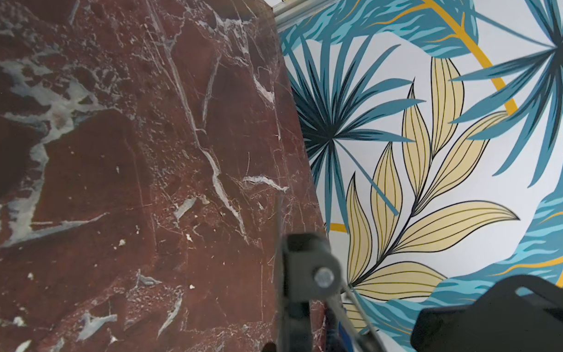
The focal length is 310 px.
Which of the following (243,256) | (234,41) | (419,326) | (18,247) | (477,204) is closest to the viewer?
(419,326)

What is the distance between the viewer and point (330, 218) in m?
0.661

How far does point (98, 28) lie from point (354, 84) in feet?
1.568

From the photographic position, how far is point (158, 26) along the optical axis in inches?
12.65

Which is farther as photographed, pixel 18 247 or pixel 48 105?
pixel 48 105

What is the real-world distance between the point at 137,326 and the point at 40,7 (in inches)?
8.47

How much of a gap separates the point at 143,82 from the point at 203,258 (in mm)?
161

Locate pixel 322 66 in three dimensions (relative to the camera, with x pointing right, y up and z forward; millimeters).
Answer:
(90, 218, 656)

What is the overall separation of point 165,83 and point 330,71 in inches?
16.49

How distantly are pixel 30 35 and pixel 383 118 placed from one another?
53.5 cm

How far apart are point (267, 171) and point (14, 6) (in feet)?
0.999

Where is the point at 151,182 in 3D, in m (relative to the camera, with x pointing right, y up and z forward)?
(-0.108, -0.006, 0.268)

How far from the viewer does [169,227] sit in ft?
0.894

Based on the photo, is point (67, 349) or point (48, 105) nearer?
point (67, 349)

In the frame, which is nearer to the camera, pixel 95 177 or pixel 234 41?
pixel 95 177

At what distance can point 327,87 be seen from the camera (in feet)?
2.140

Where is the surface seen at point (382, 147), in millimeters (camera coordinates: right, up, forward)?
(202, 52, 605)

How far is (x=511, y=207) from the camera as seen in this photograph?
0.508 m

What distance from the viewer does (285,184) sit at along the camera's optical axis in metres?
0.501

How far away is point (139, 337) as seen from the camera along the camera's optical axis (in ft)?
0.742

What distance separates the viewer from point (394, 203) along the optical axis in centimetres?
59.7

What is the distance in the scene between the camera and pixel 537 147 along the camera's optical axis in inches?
19.30

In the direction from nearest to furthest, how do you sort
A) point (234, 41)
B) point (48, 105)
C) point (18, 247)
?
point (18, 247)
point (48, 105)
point (234, 41)
